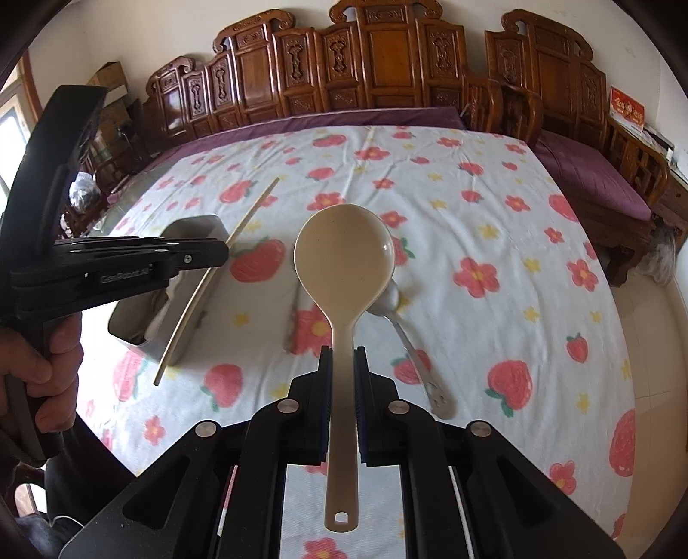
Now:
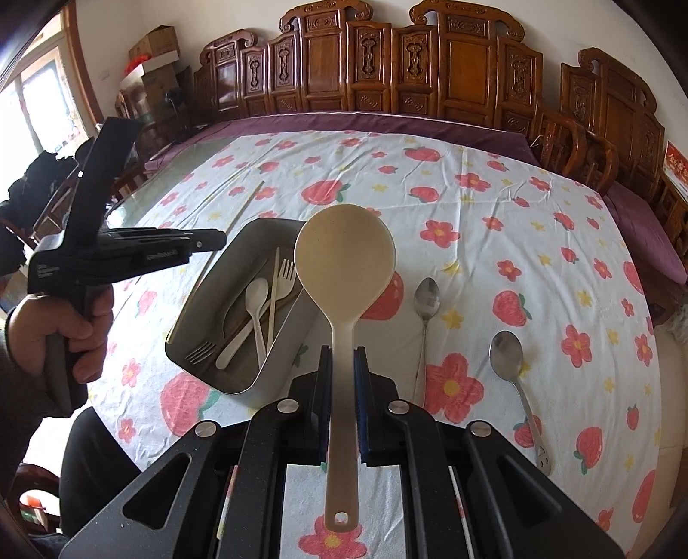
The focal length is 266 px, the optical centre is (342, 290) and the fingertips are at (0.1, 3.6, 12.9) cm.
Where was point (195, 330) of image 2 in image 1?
[133, 314]
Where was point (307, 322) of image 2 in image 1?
[208, 294]
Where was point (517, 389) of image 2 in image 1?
[392, 324]
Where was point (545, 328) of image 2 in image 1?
[432, 264]
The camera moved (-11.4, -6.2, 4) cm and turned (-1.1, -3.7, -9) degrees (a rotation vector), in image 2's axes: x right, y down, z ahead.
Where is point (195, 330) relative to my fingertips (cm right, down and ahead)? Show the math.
Match in image 1: (133, 314)
Lens distortion: too large to triangulate
Depth by eye: about 26.5 cm
Right of the camera: about -16.6 cm
Down from the camera: about 4.6 cm
From the fingertips = (right, down, depth) - fingertips = (-16.6, 4.6, 26.5) - (0.1, 3.6, 12.9) = (-16.7, 1.0, 13.6) cm
Would closing now pinch that exact spot? no
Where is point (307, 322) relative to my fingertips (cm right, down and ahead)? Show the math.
Match in image 1: (208, 294)
Lens distortion: too large to triangulate
Depth by eye: about 27.1 cm
Right of the camera = (x - centre x) * depth / focal length = (307 - 342) * 27.1 / 266 = -3.6 cm
Down from the camera = (y - centre y) * depth / focal length = (322 - 290) * 27.1 / 266 = 3.3 cm
From the fingertips = (right, down, depth) - fingertips = (-3.6, 3.3, 27.1) - (0.1, 3.6, 12.9) = (-3.7, -0.3, 14.2) cm
Would closing now pinch that exact spot? no
